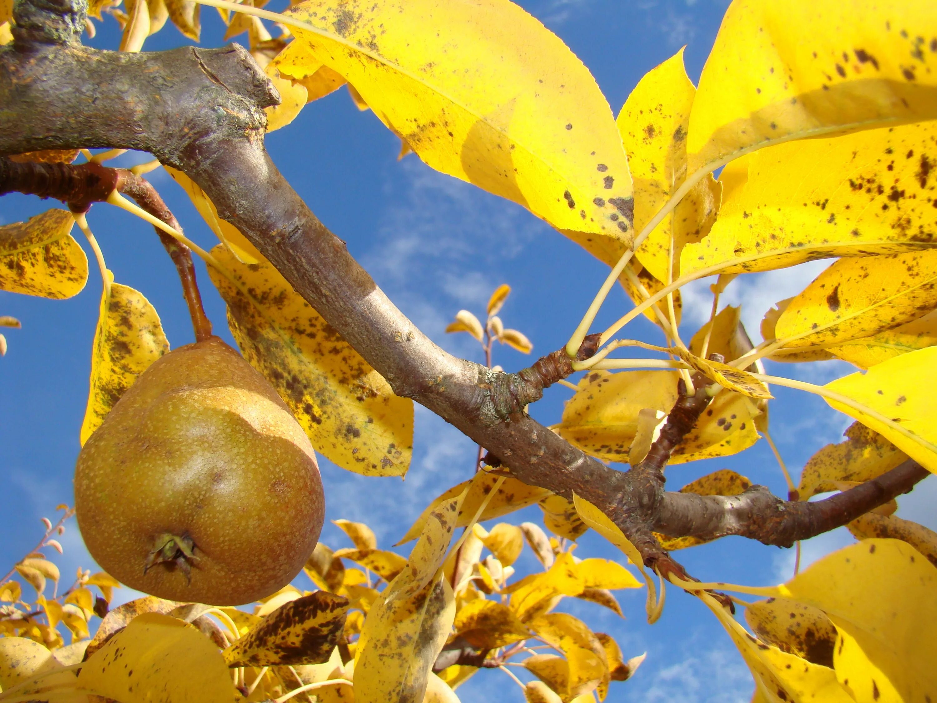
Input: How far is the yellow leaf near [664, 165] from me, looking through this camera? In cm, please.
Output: ~18.5 cm.
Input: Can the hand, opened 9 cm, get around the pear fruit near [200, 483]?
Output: Yes.
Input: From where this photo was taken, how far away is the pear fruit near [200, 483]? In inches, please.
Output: ~6.3 in.
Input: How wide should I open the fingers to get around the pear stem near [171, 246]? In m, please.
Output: ~0.004 m.
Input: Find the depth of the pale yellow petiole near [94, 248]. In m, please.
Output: ~0.205 m.
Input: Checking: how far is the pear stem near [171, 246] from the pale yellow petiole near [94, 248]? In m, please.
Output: ~0.025 m.
